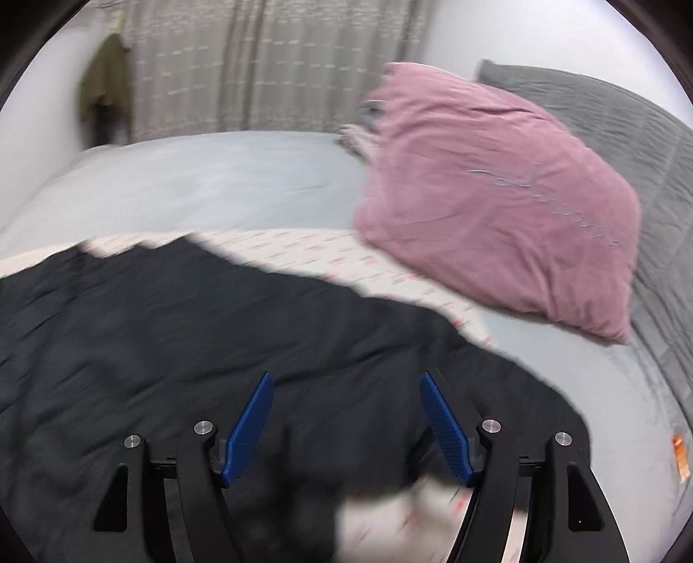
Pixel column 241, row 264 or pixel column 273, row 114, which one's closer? Pixel column 241, row 264.
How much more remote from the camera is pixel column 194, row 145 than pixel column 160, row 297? 17.5 in.
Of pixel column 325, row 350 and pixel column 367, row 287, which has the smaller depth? Pixel column 325, row 350.
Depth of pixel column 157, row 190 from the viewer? 15.6 in.
